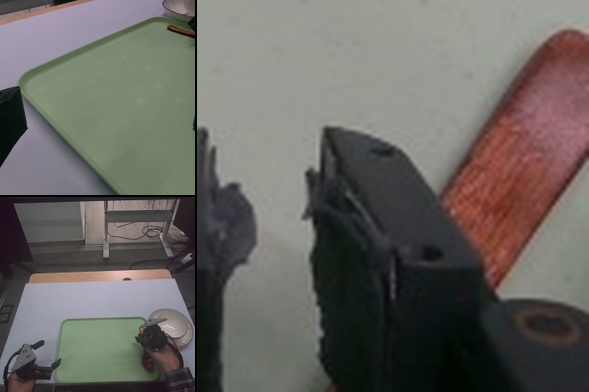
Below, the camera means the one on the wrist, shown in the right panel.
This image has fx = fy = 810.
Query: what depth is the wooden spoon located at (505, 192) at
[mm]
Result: Estimated at 135 millimeters.
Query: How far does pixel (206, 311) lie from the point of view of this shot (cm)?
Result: It's 7 centimeters away.
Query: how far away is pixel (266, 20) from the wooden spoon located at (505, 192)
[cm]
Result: About 5 centimeters.
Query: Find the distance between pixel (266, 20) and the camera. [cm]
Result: The camera is 14 centimeters from pixel (266, 20).
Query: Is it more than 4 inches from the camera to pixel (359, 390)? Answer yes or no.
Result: no
